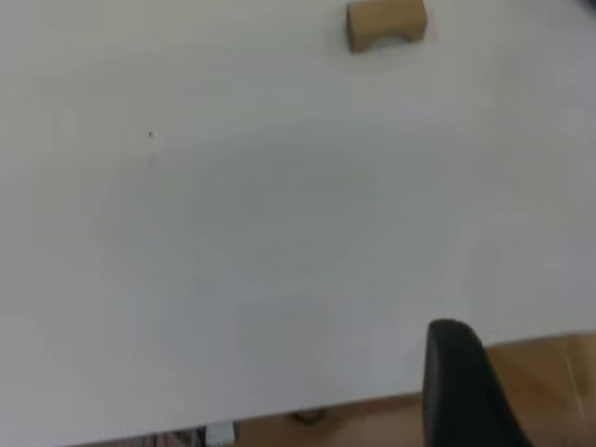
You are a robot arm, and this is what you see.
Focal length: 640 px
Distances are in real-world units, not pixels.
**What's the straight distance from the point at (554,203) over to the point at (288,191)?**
20.3 cm

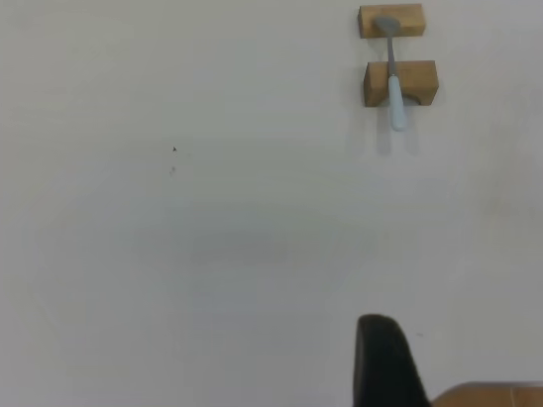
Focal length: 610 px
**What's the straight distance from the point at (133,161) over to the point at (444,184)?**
27.4 cm

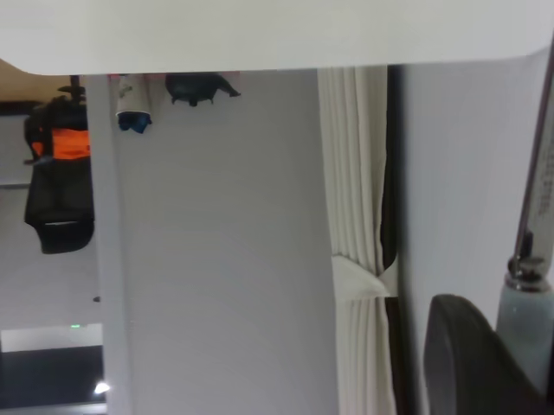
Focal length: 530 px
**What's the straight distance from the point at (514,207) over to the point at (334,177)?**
58.5 cm

